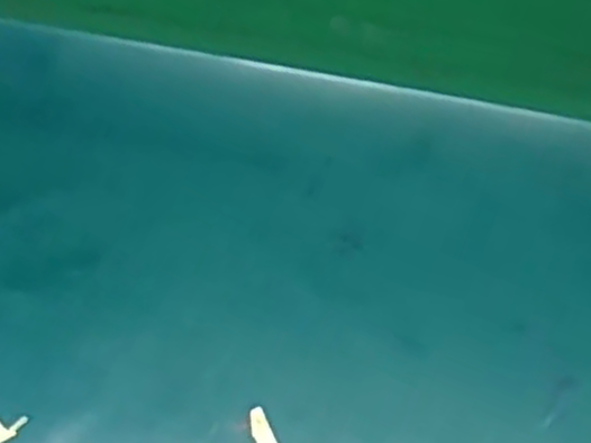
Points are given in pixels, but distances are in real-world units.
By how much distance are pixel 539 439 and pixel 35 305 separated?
6.77 inches

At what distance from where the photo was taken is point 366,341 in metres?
0.277

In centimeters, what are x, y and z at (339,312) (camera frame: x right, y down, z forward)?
(1.5, 3.0, 28.3)

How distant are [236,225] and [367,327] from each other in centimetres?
6.0

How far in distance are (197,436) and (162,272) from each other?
5.9cm

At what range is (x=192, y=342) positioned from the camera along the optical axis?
281mm

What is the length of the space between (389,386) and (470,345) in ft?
0.098

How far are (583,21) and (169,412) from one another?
0.769 feet

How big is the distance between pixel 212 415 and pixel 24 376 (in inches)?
2.54

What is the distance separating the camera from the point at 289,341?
0.280m

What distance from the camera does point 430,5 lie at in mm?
363

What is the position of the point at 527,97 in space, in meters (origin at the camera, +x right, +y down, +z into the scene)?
(0.092, -0.049, 0.335)

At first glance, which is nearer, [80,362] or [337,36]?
[80,362]

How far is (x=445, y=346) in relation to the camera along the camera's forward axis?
273 millimetres

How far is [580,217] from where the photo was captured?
28.9 cm

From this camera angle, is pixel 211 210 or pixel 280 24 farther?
pixel 280 24

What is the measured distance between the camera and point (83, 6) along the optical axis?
40.8 cm

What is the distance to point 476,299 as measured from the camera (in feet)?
0.920

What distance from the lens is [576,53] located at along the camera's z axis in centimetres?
34.9

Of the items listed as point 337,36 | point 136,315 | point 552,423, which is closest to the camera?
point 552,423

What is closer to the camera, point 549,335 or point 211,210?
point 549,335

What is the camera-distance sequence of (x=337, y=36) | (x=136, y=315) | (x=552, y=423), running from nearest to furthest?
(x=552, y=423) → (x=136, y=315) → (x=337, y=36)

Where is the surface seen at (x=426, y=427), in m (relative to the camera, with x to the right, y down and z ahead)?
(0.041, 0.064, 0.260)
